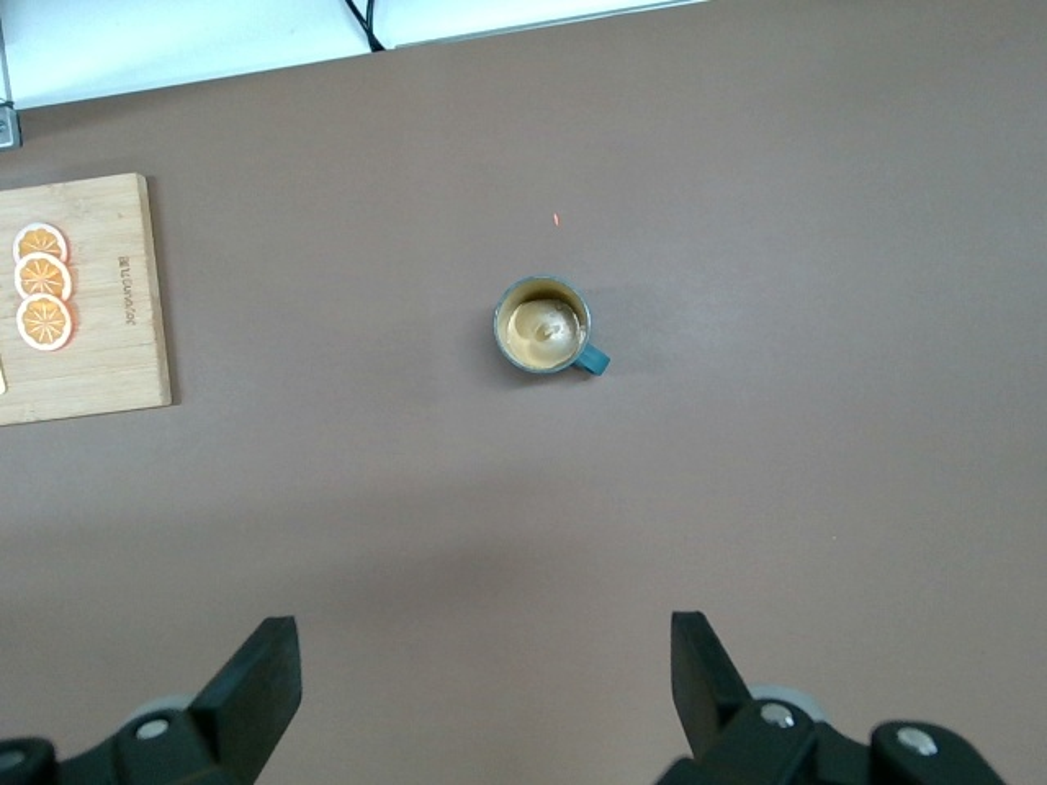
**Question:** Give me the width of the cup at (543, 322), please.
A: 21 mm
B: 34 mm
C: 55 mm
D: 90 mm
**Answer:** D

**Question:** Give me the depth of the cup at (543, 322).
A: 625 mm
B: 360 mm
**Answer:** A

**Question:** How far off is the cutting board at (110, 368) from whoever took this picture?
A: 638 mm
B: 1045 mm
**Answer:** A

